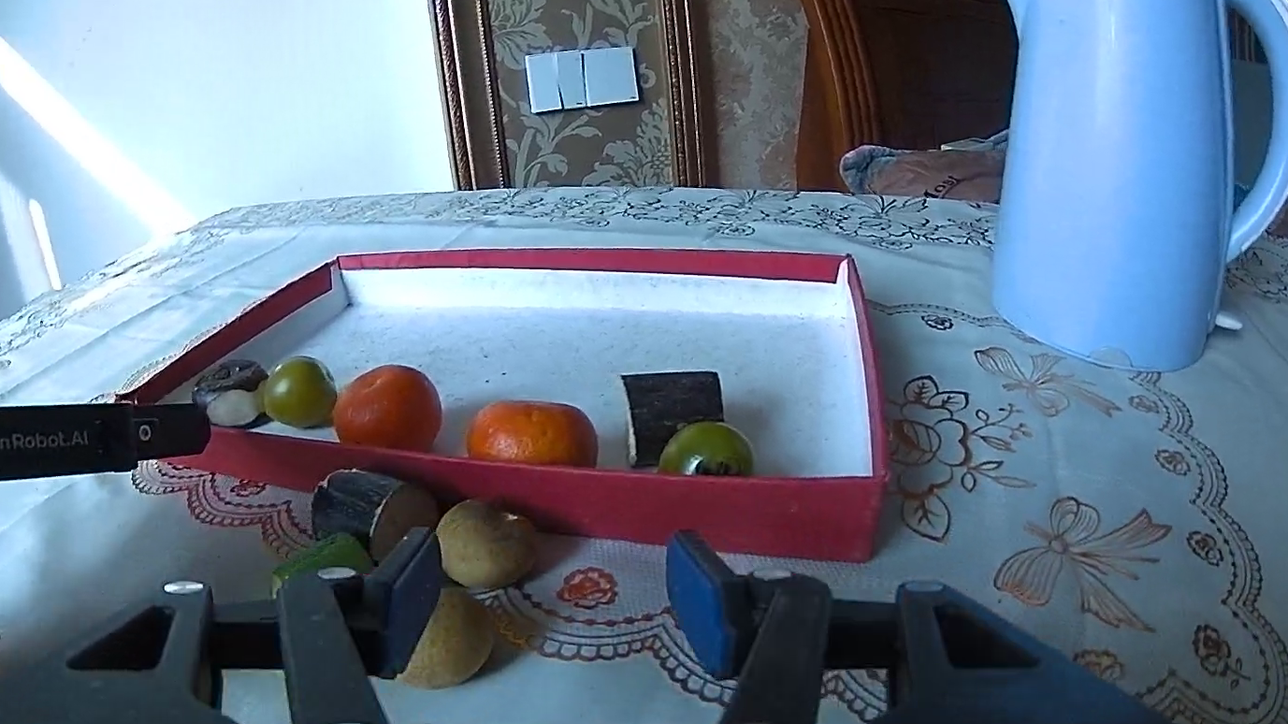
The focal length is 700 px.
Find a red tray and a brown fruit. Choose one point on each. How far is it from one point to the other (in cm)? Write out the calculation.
Red tray: pixel (761, 514), depth ≈ 19.9 cm
Brown fruit: pixel (485, 543), depth ≈ 20.4 cm
Offset across the image ≈ 8.3 cm
Depth offset = 20.4 − 19.9 = 0.5 cm
Distance = √(offset across the image² + depth offset²) = √(8.3² + 0.5²) = 8.3 cm
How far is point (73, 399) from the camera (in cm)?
37.7
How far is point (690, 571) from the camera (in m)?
0.108
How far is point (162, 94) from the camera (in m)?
0.880
